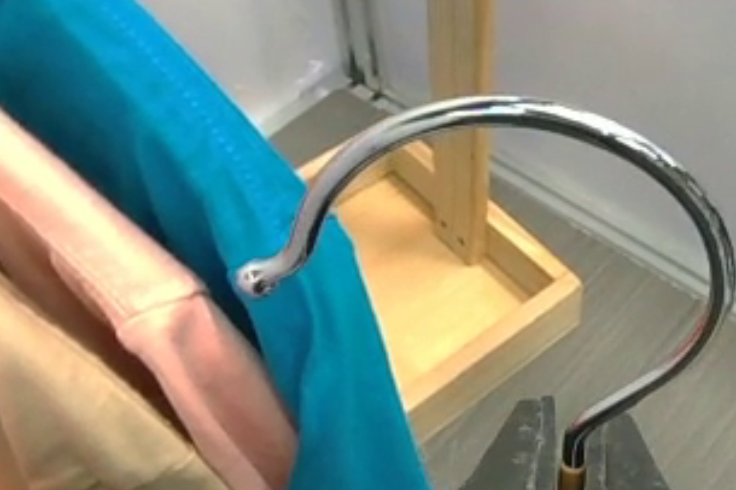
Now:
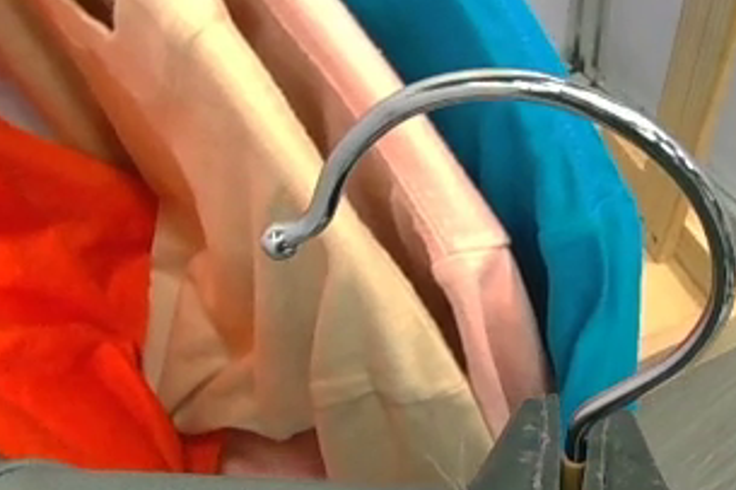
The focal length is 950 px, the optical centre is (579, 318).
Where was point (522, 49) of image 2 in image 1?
[156, 71]
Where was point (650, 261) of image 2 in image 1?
[461, 267]
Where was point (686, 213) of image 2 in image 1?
[486, 209]
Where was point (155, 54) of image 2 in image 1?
out of view
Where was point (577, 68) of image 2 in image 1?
[358, 81]
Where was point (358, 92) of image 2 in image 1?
out of view
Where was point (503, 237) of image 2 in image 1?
[193, 285]
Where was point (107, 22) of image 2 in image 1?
out of view
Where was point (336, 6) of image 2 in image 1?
out of view
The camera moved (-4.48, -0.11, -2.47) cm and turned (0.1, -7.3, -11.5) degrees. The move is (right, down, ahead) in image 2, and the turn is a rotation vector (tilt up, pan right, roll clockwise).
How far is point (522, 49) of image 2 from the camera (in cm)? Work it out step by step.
Same point in image 1: (156, 71)
Lens distortion: small
Without the rotation = (156, 71) rotated by (-0.1, 7.3, 11.5) degrees = (347, 19)
Disparity in x = 347 - 522 = -175 px
Pixels from centre = 347 - 579 = -232 px
Depth = (focal length * move right - pixels from centre * move ahead) / disparity = (950 * (-4.48) - (-232) * (-2.47)) / (-175) = (-4256 - 573.04) / (-175) = -4829.04 / (-175) = 27.6 cm
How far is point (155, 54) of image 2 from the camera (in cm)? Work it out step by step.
Same point in image 1: out of view, so can't triangulate
Depth by eye: about 28.4 cm
